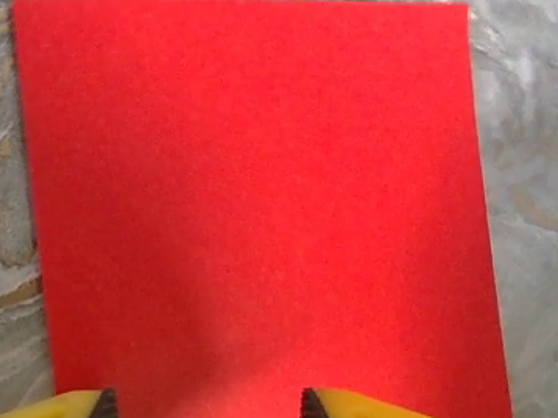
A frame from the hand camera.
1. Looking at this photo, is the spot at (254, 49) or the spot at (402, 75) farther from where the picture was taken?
spot at (402, 75)
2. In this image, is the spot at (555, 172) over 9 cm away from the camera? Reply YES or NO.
YES
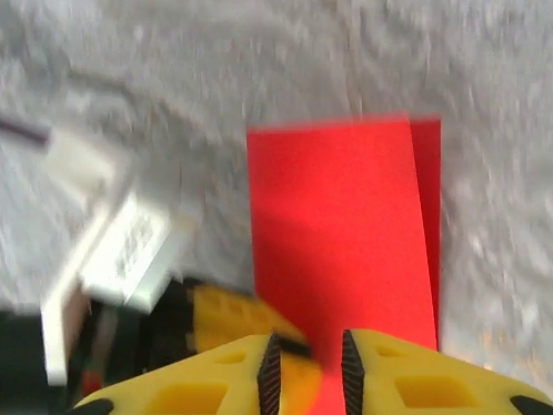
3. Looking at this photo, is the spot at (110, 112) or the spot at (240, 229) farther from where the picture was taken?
spot at (110, 112)
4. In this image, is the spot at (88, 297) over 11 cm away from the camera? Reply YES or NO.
YES
